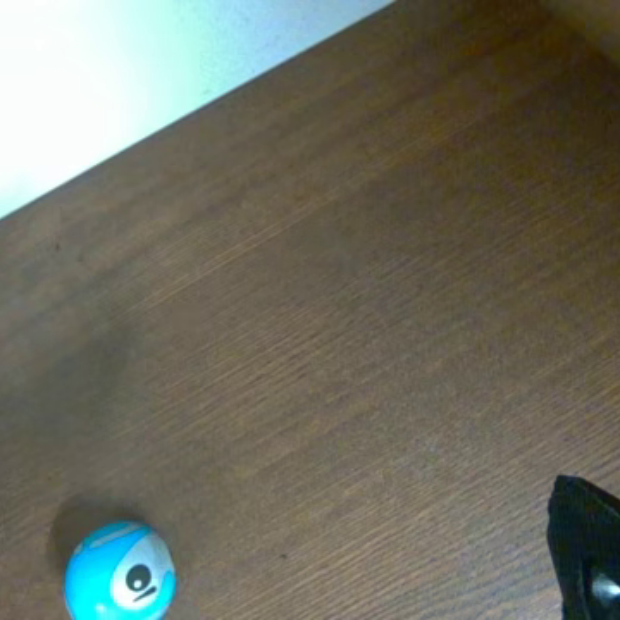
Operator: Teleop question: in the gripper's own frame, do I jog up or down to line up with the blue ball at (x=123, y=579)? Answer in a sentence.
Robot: In gripper coordinates, the vertical direction toward the blue ball at (x=123, y=579) is down.
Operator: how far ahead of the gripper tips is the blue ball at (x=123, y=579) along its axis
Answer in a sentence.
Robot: For the fingertips to be even with the blue ball at (x=123, y=579), the arm must advance 0.126 meters.
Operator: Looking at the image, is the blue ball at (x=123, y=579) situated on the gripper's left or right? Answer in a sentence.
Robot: To reach the blue ball at (x=123, y=579), the hand has to go left.
